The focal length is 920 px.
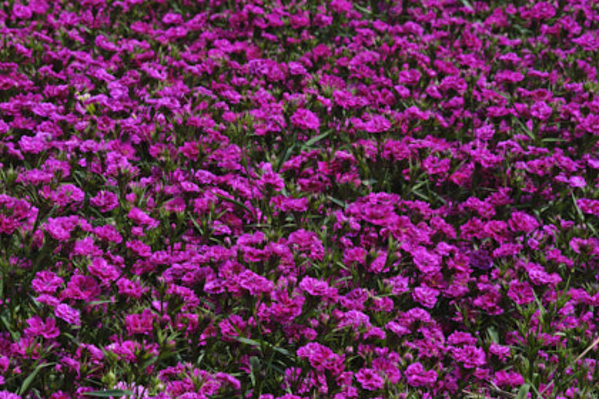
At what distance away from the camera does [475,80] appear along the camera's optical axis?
5434mm

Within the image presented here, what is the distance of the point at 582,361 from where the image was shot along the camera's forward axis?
12.5 ft

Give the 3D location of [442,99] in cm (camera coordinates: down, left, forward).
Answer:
(-56, -80, 524)

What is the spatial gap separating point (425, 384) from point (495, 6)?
369cm

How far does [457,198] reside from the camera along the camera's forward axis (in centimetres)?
463

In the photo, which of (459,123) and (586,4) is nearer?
(459,123)

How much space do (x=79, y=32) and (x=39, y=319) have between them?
2.55 meters

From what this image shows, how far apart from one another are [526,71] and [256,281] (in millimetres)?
2703

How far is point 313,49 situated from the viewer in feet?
18.5

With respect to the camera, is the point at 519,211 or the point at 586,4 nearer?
the point at 519,211

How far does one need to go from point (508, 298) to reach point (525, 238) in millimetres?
473

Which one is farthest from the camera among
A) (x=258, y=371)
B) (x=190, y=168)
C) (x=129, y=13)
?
(x=129, y=13)

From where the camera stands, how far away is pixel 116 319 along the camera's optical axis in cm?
356

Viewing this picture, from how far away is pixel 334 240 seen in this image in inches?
164

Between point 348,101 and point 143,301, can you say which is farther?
point 348,101

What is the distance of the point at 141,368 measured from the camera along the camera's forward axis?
3326mm

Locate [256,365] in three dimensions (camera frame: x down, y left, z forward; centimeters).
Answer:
(64, 17, 350)

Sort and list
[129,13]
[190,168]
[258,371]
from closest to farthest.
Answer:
[258,371]
[190,168]
[129,13]

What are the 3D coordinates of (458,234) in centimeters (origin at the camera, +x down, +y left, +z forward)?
(17, -74, 434)

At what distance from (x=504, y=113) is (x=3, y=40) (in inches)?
109

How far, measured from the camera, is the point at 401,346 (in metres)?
3.69

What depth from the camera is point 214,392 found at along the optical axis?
3313 mm

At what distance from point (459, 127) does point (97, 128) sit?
1944mm
